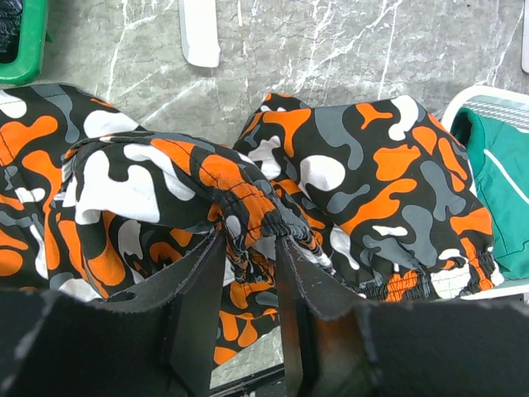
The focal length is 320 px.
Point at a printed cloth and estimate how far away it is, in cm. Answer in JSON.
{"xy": [107, 198], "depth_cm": 15.7}
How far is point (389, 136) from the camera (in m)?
0.242
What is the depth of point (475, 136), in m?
0.354
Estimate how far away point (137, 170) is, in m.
0.159
